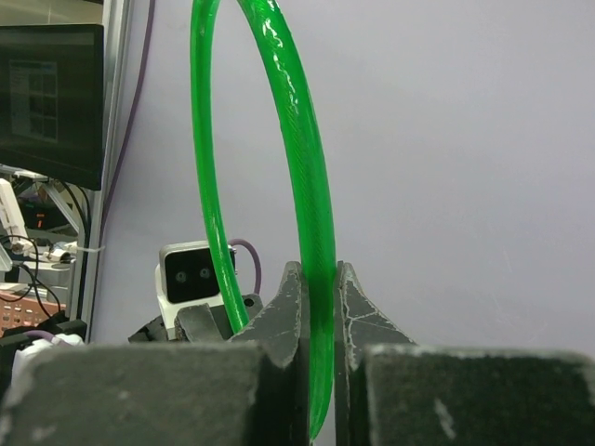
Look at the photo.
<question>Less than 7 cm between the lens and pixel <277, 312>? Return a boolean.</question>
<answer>false</answer>
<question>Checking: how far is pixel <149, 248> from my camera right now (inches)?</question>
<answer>Looks like 27 in.</answer>
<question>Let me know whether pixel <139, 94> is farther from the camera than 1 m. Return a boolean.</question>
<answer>false</answer>
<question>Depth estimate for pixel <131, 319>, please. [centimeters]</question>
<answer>It's roughly 72 cm from the lens.</answer>
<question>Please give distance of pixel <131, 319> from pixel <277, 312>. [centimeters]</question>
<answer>My estimate is 70 cm.</answer>
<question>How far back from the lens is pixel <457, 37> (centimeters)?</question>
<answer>I'd say 60 cm.</answer>
